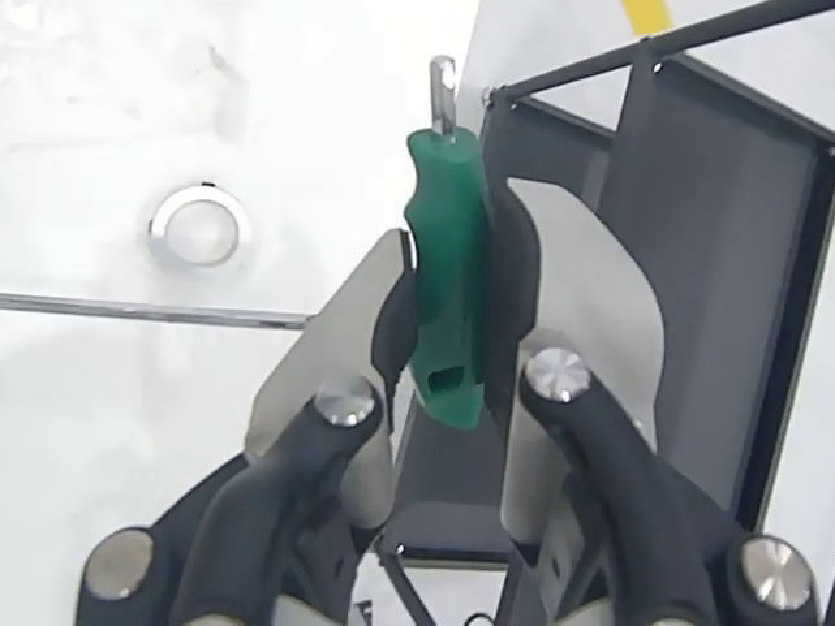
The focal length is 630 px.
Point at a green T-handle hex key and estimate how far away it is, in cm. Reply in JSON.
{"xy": [444, 211], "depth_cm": 11.7}
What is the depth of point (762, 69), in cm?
135.2
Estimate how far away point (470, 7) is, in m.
0.377
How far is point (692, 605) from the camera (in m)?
0.063
